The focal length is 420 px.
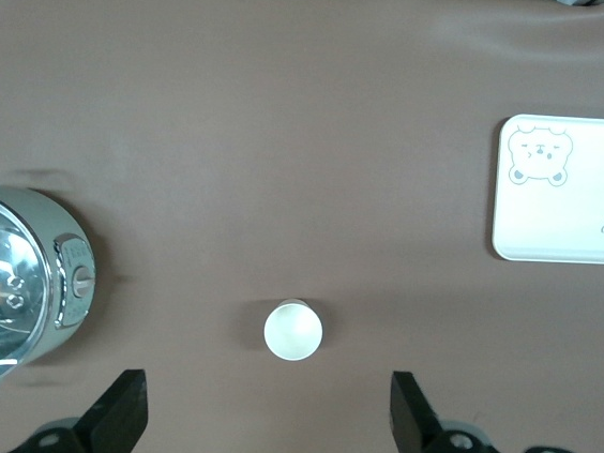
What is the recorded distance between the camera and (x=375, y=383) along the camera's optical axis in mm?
645

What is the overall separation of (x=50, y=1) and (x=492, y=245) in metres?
0.751

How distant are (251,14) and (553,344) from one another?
692 mm

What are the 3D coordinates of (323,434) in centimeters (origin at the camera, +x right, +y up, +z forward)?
(3.4, -32.7, 64.2)

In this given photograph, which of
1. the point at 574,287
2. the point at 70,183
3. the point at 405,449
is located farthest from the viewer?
the point at 574,287

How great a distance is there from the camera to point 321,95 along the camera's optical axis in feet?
2.051

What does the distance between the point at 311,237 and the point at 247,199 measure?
0.363 ft

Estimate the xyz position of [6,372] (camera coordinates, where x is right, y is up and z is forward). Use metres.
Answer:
(-0.360, -0.178, 0.491)

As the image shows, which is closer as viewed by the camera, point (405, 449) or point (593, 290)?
point (405, 449)

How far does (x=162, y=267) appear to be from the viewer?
2.036ft

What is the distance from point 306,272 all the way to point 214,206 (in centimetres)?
17.1

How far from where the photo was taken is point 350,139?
2.066ft

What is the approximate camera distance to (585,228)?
2.143 feet

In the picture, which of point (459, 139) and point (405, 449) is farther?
point (459, 139)

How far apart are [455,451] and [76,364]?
66.1 centimetres

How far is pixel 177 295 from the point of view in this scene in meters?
0.623

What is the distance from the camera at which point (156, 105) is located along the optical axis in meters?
0.612

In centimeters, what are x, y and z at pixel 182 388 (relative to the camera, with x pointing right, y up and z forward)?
(-18.4, -24.9, 62.7)

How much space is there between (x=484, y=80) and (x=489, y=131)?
7.6 centimetres

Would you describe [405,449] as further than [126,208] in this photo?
No

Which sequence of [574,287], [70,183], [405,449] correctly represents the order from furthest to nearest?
[574,287], [70,183], [405,449]

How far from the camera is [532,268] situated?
2.142ft

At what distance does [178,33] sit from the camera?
610mm
